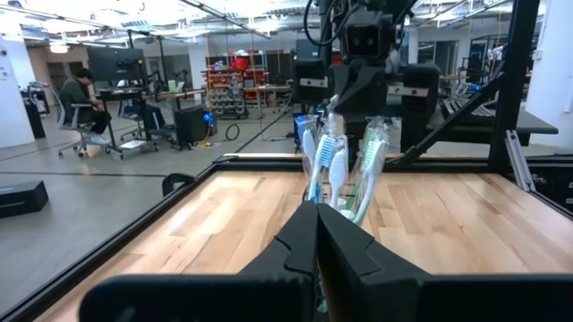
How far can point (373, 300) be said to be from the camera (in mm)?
52

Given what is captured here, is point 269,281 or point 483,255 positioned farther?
point 483,255

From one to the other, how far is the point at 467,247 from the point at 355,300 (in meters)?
0.435

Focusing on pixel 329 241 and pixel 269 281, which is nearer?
pixel 269 281

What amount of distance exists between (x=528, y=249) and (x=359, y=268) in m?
0.476

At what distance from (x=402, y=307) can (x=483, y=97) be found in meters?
0.707

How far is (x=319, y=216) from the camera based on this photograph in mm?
92

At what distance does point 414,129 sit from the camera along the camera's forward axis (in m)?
0.824

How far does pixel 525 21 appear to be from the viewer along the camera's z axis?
1.825ft

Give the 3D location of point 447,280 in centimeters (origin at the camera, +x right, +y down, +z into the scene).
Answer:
(1.9, 1.4, 3.5)

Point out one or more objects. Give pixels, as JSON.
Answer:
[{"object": "table", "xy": [260, 219]}]

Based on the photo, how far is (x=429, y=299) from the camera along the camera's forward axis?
36 millimetres

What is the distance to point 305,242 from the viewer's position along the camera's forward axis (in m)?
0.073

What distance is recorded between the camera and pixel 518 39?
569 millimetres

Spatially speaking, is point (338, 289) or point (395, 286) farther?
point (338, 289)

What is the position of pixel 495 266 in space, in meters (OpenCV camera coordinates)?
(0.271, 0.135, 0.375)

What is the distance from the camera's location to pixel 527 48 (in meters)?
0.569
